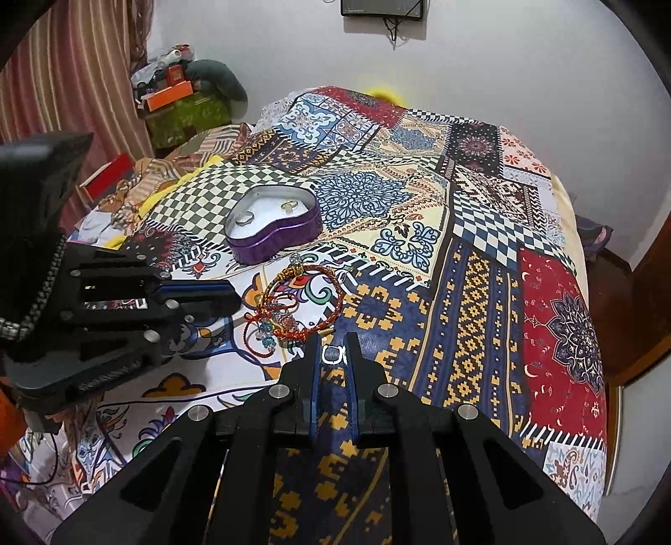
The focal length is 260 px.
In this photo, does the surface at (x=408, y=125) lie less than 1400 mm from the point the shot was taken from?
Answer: Yes
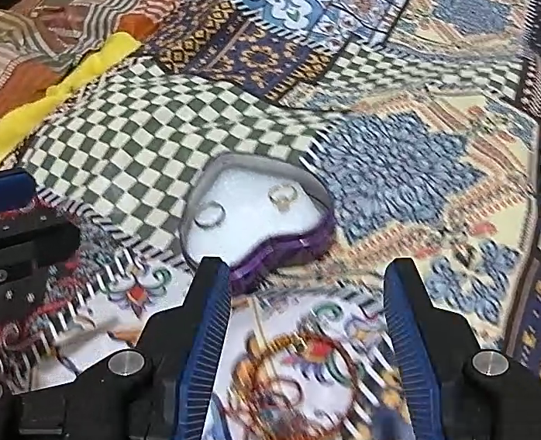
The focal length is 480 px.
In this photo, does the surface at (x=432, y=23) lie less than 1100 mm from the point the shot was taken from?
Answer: Yes
